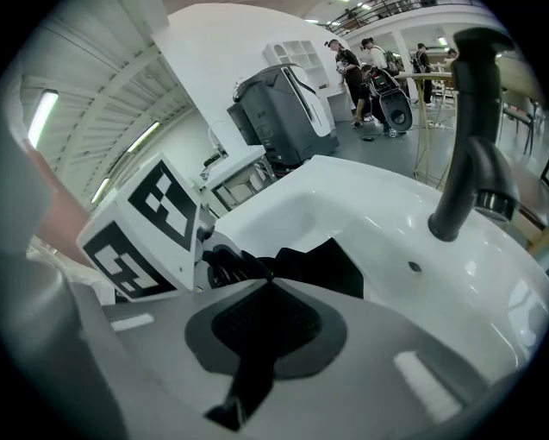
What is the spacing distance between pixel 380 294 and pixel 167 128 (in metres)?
4.901

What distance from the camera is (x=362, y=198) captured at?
19.7 cm

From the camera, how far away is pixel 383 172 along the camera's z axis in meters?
0.199

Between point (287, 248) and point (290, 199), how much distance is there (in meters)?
0.117

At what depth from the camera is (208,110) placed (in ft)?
3.756

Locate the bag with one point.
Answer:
[321,267]

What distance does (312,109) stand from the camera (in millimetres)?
1019

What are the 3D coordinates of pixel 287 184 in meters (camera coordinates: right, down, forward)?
(0.035, -0.097, 0.345)

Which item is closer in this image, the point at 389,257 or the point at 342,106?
the point at 389,257

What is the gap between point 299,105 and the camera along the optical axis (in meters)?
0.964

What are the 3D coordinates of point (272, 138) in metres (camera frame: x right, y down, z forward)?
(-0.014, -0.816, 1.179)

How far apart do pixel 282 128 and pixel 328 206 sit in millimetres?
1147

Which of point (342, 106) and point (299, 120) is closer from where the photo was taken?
point (299, 120)

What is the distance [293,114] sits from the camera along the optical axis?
99.2 cm

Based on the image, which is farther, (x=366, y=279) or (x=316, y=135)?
(x=316, y=135)

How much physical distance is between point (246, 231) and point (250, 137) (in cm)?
161.4

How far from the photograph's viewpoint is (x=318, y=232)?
320 millimetres

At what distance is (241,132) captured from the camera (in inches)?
56.57
